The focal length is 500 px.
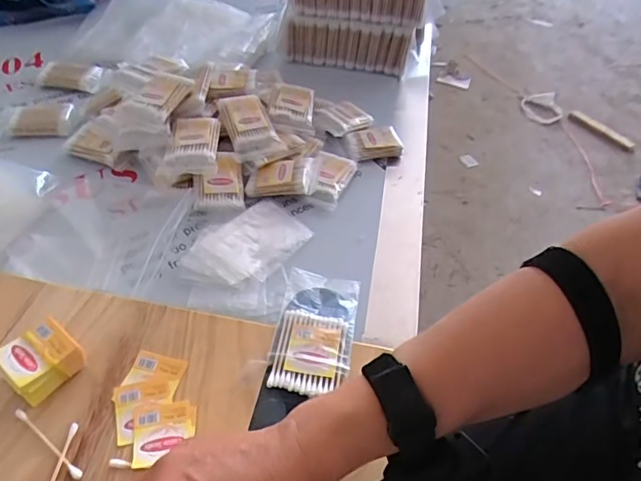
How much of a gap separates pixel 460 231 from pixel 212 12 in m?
0.751

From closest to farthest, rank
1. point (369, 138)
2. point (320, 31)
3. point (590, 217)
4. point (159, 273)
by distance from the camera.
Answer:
point (159, 273) → point (369, 138) → point (320, 31) → point (590, 217)

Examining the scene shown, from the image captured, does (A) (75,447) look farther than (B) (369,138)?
No

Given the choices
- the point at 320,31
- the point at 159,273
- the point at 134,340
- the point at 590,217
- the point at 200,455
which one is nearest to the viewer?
the point at 200,455

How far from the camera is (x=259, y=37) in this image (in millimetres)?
803

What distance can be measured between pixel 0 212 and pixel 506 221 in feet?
3.663

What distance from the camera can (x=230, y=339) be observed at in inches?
16.30

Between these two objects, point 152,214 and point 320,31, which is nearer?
point 152,214

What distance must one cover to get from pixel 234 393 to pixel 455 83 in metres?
1.560

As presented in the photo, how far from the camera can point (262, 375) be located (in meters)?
0.389

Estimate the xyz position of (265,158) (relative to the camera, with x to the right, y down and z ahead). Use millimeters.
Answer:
(-66, -99, 607)

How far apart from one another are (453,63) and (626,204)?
0.781 m

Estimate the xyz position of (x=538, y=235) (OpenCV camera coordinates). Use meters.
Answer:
(0.552, -0.014, 1.278)

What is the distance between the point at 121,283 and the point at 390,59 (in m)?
0.553

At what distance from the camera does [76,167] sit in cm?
61.4

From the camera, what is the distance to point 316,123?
0.669m

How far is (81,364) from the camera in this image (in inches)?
15.03

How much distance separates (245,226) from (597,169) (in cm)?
127.4

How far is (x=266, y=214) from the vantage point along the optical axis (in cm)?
57.1

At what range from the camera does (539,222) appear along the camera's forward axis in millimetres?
1308

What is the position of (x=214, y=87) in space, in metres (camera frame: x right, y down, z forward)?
(-0.137, -0.198, 0.654)

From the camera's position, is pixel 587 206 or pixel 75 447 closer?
pixel 75 447

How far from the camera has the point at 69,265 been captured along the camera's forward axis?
502mm
